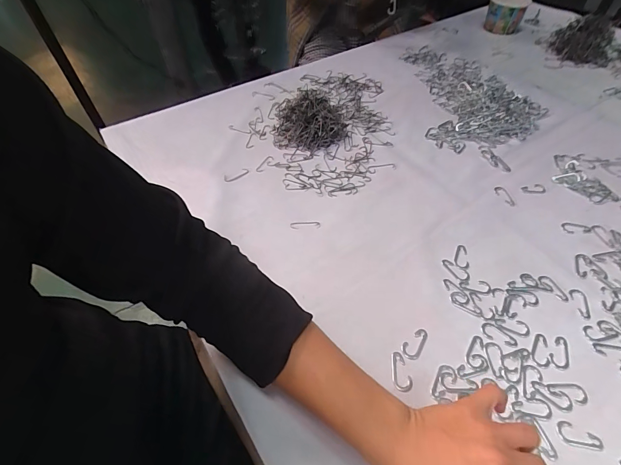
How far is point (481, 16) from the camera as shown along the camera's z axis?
0.862 m

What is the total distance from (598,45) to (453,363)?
2.713ft

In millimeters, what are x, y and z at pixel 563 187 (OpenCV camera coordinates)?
(379, -67, 496)

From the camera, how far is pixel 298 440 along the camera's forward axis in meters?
0.306

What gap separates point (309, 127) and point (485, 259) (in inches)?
13.02

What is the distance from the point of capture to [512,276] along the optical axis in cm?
40.4

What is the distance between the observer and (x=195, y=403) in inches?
14.78

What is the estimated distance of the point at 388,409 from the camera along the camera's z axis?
0.848 ft

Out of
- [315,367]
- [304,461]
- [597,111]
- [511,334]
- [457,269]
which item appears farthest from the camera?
[597,111]

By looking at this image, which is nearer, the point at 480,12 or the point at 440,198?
the point at 440,198

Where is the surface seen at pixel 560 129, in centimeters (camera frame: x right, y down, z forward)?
(44.0, -18.2, 57.9)

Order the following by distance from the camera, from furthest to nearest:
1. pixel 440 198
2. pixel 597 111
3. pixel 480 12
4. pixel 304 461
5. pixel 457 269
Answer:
pixel 480 12 > pixel 597 111 > pixel 440 198 > pixel 457 269 > pixel 304 461

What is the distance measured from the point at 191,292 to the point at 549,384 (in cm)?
35.0

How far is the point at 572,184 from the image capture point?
49.8cm

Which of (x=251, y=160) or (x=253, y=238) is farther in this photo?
(x=251, y=160)

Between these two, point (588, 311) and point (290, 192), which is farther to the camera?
point (290, 192)

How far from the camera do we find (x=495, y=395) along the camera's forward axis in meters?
0.271

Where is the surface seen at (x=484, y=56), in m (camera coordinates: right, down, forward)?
(0.388, -0.395, 0.737)

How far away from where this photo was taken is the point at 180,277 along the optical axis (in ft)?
0.911

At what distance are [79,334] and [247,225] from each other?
8.33 inches

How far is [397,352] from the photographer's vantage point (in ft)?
1.162

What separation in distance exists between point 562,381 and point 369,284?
0.690 feet

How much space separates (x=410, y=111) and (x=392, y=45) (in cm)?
24.3
